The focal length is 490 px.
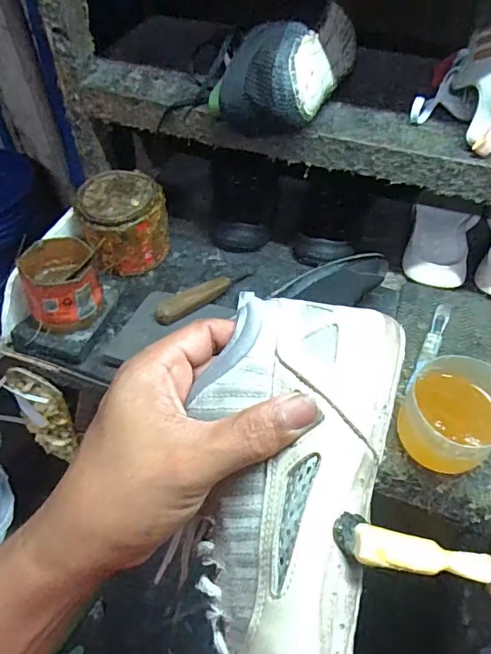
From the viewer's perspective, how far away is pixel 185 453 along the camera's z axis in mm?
205

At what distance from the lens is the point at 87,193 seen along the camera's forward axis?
1.949ft

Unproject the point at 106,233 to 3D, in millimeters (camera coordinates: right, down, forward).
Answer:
(-162, -109, 570)

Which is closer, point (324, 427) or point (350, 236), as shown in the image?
point (324, 427)

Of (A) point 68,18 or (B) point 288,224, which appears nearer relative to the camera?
(A) point 68,18

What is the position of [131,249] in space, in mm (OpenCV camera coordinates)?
(-141, -96, 605)

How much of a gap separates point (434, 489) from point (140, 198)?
17.87 inches

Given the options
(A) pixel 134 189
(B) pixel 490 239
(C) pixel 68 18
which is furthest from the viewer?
(B) pixel 490 239

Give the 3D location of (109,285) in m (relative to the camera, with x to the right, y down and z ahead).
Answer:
(-0.169, -0.052, 0.607)

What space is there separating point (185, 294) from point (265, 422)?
1.290 feet

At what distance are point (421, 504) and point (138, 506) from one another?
0.379 m

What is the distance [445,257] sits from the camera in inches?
25.21

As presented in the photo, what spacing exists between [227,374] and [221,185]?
0.545 metres

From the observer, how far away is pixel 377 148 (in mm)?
491

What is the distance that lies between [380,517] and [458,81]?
1.512 ft

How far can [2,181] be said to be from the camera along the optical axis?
3.365 ft

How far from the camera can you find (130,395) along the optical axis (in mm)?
218

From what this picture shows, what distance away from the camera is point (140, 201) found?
58.1 cm

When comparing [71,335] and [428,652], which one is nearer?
[71,335]

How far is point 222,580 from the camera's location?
22.3cm

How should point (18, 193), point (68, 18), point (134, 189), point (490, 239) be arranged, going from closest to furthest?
point (68, 18) < point (134, 189) < point (490, 239) < point (18, 193)

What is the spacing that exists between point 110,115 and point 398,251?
16.40 inches

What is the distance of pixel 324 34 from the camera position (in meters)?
0.489
